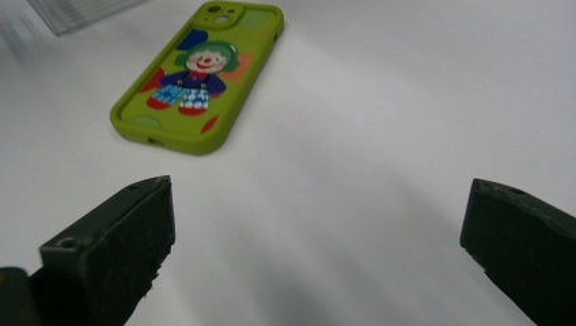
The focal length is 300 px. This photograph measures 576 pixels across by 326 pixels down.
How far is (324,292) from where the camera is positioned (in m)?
0.129

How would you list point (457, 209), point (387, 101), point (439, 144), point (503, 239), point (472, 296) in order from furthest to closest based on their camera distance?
point (387, 101), point (439, 144), point (457, 209), point (472, 296), point (503, 239)

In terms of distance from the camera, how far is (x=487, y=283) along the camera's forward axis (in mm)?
127

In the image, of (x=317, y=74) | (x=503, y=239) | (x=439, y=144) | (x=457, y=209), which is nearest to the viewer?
(x=503, y=239)

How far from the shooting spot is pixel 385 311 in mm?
123

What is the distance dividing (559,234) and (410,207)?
87mm

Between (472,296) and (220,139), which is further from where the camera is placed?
(220,139)

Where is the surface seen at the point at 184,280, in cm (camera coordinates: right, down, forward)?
(-4.8, 5.5, 13.6)

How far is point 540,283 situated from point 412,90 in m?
0.152

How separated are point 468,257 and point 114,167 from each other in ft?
0.639

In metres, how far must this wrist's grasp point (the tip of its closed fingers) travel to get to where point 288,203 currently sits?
0.046

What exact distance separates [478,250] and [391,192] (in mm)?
72

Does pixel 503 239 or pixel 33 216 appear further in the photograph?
pixel 33 216

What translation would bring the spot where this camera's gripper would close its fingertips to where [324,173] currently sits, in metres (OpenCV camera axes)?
(0.011, -0.001, 0.052)

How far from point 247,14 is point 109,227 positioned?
227 mm

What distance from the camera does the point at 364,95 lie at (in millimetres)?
197

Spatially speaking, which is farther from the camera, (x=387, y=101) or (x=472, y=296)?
(x=387, y=101)

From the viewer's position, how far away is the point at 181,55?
0.216m

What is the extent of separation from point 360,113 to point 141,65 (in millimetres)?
172

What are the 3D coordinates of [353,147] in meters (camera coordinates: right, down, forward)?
(0.039, -0.009, 0.173)

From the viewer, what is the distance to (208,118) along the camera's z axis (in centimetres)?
17.8

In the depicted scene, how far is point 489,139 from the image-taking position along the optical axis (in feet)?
0.557

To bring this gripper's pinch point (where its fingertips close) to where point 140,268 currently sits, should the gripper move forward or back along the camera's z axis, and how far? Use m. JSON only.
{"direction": "back", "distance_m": 0.042}

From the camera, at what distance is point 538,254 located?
0.067 m

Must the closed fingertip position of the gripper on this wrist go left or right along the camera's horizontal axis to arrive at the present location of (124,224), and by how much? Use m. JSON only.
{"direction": "left", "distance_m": 0.045}

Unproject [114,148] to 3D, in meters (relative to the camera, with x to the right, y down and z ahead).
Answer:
(-0.109, -0.009, 0.184)

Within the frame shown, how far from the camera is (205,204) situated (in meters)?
0.158
